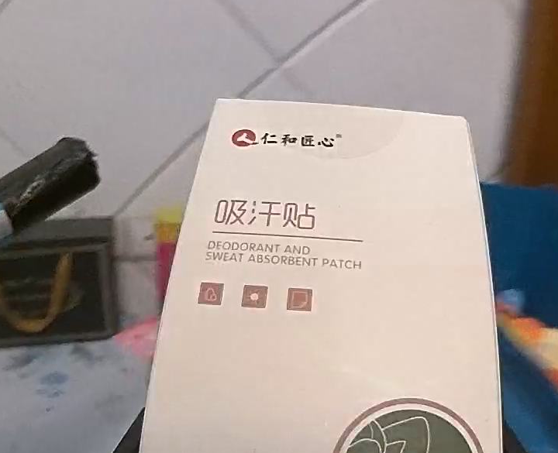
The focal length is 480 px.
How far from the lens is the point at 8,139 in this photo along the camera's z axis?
73.5 centimetres

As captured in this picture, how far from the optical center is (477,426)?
0.086 meters

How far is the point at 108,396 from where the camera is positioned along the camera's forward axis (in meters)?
0.605

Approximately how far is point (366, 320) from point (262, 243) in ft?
0.096

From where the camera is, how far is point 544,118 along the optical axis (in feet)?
2.388

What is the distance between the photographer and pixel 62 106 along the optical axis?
2.410 ft

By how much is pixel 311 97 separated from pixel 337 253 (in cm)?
71.5

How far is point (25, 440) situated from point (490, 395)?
60.2cm

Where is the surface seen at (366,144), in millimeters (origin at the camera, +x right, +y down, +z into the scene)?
(23, -22, 125)

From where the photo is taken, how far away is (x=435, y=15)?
2.488 ft

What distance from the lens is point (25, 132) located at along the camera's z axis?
737 mm

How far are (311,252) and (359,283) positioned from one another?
0.013 meters

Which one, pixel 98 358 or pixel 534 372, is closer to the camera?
pixel 534 372

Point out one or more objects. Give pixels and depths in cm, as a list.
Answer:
- white-and-green box (321, 376): 9.3 cm
- dark framed box (43, 283): 67.3 cm

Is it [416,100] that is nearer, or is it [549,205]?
[549,205]

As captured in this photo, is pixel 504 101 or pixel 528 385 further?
pixel 504 101

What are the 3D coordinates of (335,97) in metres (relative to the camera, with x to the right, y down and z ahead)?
(0.092, -0.221, 0.790)

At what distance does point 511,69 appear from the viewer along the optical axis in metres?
0.804
